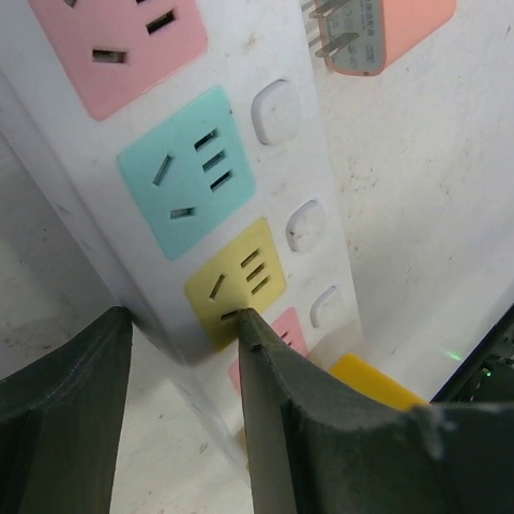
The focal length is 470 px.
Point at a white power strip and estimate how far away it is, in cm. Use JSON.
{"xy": [185, 184], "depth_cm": 11.6}
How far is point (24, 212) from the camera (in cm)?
12.5
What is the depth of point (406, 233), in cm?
26.2
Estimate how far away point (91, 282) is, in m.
0.146
